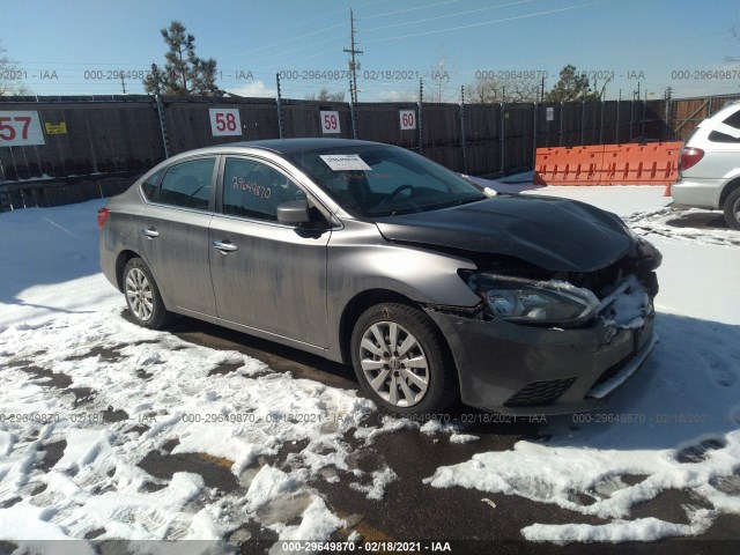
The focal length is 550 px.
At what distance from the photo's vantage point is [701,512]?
242cm

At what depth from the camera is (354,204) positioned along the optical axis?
3.56m

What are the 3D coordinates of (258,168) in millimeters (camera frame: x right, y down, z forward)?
(-811, -794, 4016)

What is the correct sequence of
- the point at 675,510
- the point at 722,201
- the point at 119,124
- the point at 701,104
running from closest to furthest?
the point at 675,510 → the point at 722,201 → the point at 119,124 → the point at 701,104

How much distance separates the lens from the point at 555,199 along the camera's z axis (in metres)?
4.03

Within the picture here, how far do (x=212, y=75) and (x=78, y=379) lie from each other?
118ft

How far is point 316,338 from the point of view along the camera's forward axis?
3621 mm

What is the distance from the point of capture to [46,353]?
15.5 feet

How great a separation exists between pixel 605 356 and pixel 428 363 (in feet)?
3.01

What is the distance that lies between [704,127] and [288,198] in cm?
724

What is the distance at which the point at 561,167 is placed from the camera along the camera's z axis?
15438 millimetres

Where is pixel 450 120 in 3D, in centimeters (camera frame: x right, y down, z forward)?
(254, -495, 1747)

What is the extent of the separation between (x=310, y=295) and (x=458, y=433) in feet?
4.09

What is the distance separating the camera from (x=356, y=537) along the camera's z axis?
2.39m

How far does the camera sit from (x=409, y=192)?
3.87 m

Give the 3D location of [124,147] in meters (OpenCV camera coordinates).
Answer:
(-4.64, -2.46, 10.44)

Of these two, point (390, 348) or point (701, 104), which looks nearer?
point (390, 348)

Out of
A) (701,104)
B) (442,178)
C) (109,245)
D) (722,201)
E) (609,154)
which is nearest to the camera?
(442,178)

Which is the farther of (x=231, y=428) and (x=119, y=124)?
(x=119, y=124)

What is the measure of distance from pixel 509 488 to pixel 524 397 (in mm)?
471

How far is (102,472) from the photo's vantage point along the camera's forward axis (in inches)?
116

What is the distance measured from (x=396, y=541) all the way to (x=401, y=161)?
282 centimetres

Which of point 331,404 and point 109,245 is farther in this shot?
point 109,245
